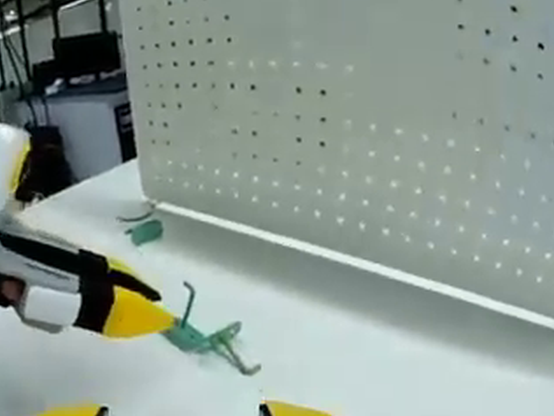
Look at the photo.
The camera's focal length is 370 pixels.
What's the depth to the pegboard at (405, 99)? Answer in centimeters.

31.3

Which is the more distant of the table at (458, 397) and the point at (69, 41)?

point at (69, 41)

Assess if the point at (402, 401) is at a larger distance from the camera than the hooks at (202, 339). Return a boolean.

false

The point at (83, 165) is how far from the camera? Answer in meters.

2.320

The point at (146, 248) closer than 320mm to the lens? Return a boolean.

false

